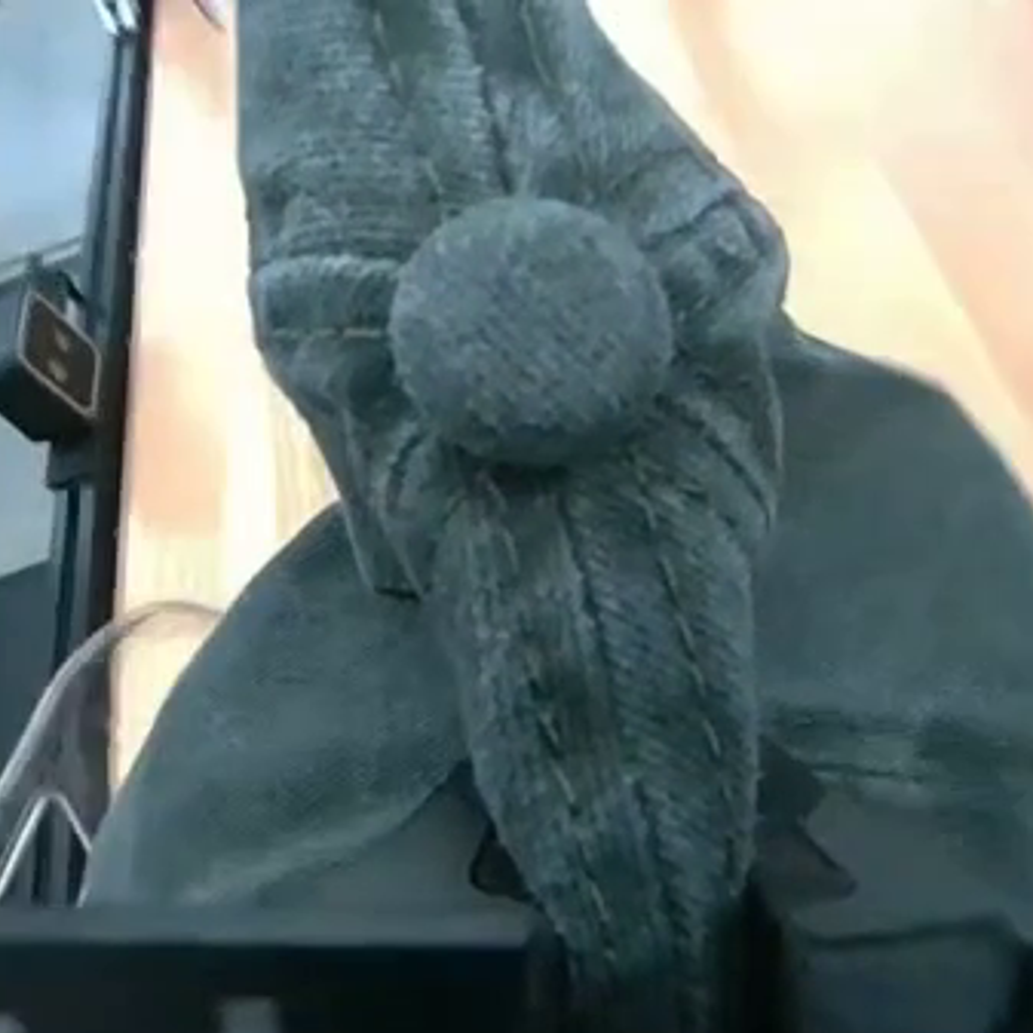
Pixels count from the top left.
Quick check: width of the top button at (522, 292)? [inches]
0.6 in
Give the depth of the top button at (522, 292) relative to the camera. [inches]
2.3 in
